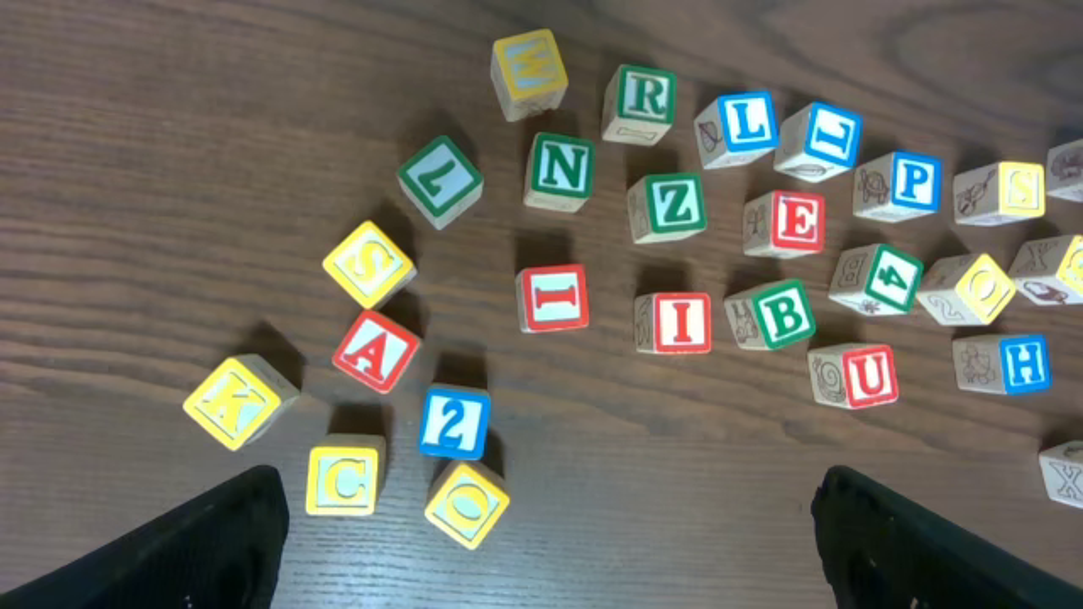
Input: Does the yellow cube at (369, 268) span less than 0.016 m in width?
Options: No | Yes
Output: No
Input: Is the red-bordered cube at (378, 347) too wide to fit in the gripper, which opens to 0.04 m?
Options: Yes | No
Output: No
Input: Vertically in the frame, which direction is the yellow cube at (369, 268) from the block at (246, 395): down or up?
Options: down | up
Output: up
